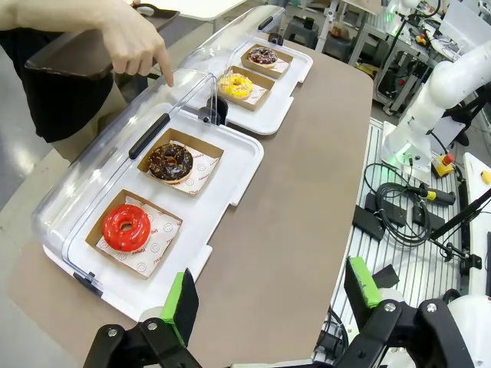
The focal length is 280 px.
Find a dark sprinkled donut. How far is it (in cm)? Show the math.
Pixel: (261, 55)
Edge pixels: (248, 53), (277, 57)
Span in the image = sqrt((277 - 248)^2 + (57 - 53)^2) = 29 px
Real span ≈ 9.1 cm
Distance from the camera = focal length * real span / span in the image = 280 * 9.1 / 29 = 87.9 cm
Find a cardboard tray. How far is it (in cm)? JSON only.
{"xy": [287, 57], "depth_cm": 87.7}
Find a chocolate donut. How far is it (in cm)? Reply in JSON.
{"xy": [169, 161], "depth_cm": 56.1}
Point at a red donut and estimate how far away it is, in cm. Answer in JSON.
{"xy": [126, 224], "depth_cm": 48.4}
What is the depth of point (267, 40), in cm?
90.0
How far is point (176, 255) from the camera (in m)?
0.484
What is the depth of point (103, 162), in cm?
37.5
